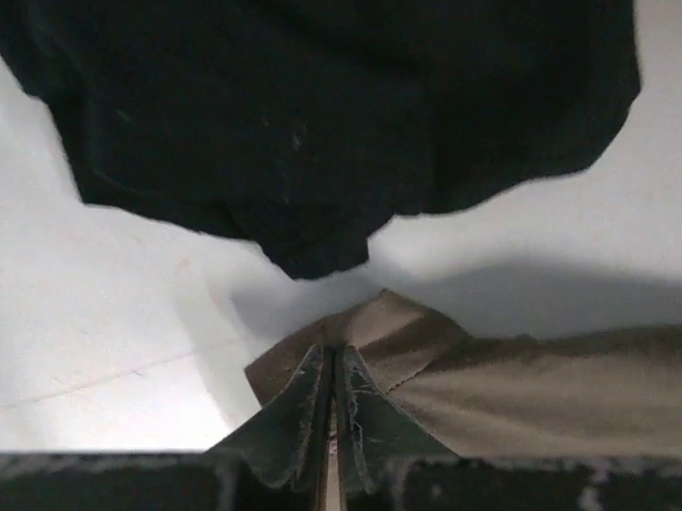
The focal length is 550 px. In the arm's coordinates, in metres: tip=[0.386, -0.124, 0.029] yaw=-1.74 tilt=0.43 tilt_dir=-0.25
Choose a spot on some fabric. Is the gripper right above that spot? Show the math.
Fabric: at (283, 112)
Spot straight below the gripper: (331, 331)
Error right in the picture ≈ -0.008 m
Error up in the picture ≈ 0.067 m
Picture right, in the arm's axes = (cos(yaw), sin(yaw)) = (cos(-1.74), sin(-1.74)) = (-0.168, -0.986)
Picture up, in the arm's axes = (-sin(yaw), cos(yaw)) = (0.986, -0.168)
Move = error right × picture right + error up × picture up = -0.008 × (-0.168, -0.986) + 0.067 × (0.986, -0.168) = (0.067, -0.003) m
New position = tip + move = (0.386, -0.124) + (0.067, -0.003) = (0.453, -0.127) m
Distance to move = √(0.067² + (-0.003)²) = 0.067 m
Lined up (within 0.02 m)? 0.067 ≥ 0.02, so no
